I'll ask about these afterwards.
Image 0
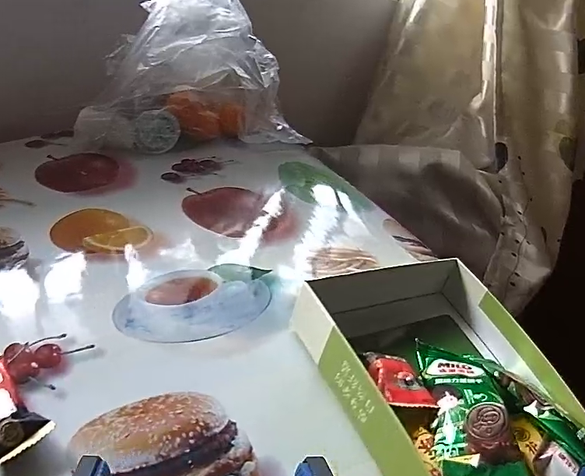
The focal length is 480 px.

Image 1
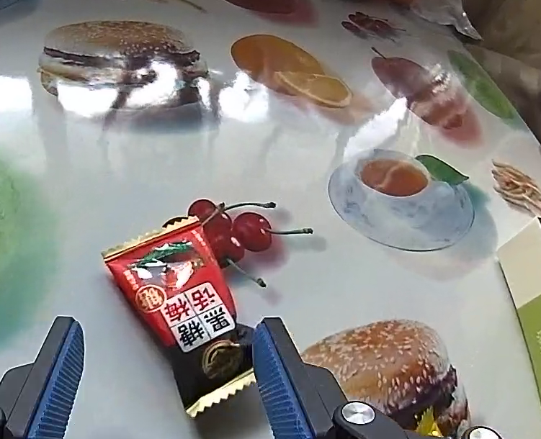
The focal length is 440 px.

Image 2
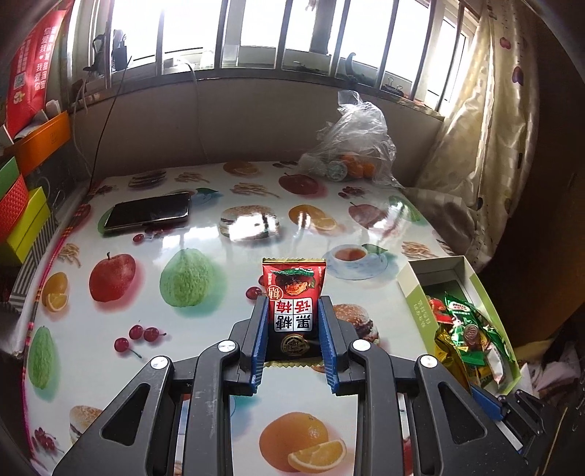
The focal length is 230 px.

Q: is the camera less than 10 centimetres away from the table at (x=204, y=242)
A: no
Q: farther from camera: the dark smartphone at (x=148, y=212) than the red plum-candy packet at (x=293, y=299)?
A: yes
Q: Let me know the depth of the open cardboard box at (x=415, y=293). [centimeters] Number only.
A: 25.4
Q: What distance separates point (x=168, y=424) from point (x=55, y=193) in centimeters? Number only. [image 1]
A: 9.8
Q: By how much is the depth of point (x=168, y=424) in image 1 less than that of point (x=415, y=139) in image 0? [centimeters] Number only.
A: 63.1
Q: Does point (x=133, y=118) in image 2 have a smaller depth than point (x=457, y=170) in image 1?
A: no
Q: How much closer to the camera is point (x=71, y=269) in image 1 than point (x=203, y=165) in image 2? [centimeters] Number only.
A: 31.2
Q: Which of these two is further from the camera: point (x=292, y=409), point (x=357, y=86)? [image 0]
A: point (x=357, y=86)
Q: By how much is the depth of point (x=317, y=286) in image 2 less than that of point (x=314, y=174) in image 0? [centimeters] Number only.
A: 37.8
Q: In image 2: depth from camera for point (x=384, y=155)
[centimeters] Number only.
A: 41.2
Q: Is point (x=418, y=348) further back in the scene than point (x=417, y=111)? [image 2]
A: no
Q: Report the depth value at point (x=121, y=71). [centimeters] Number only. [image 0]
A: 43.3
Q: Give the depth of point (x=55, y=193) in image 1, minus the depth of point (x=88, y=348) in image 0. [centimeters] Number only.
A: -9.6
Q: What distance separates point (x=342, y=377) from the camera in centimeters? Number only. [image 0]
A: 25.9
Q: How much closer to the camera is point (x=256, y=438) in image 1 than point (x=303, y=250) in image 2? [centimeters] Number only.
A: 17.7
